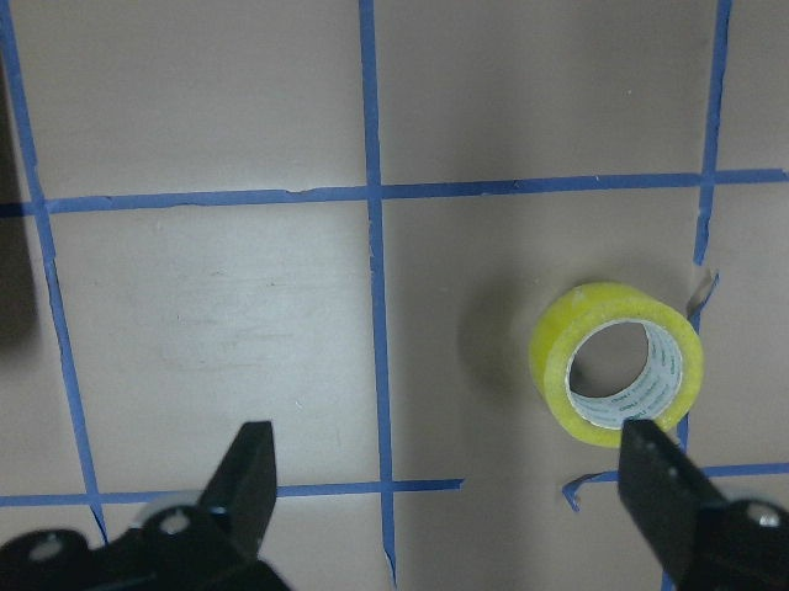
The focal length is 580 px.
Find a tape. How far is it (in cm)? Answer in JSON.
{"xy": [663, 390], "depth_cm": 40.9}
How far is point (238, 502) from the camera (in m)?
0.12
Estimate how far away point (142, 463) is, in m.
0.46
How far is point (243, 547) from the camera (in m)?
0.11
